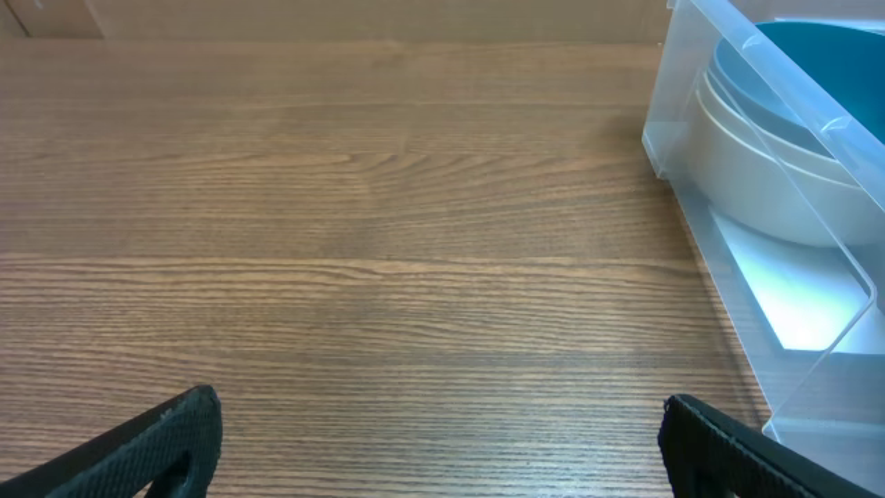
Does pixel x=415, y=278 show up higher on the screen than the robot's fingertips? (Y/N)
Y
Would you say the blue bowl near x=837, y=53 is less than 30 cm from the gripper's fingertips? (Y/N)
N
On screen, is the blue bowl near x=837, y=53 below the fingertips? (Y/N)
N
